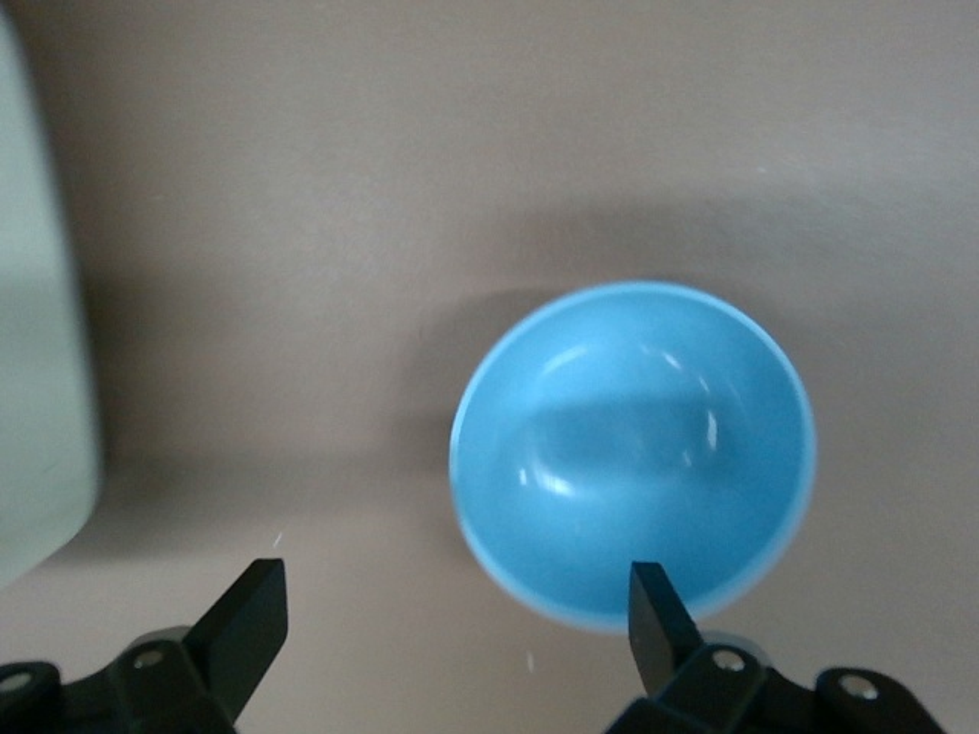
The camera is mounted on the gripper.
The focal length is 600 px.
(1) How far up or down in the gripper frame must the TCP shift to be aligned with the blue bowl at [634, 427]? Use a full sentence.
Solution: In end-effector coordinates, the vertical delta from the gripper's pointing axis to the blue bowl at [634, 427] is 3.3 cm up.
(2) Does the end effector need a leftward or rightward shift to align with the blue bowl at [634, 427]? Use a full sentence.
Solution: For alignment with the blue bowl at [634, 427], the direction of travel is right.
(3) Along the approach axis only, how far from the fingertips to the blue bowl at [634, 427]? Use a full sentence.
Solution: The along-axis distance from the fingertips to the blue bowl at [634, 427] works out to 8.5 cm.
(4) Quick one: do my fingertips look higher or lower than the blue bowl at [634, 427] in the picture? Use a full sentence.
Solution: In the picture, the fingertips appear lower than the blue bowl at [634, 427].
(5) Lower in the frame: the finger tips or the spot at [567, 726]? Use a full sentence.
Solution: The spot at [567, 726] is lower in the frame.
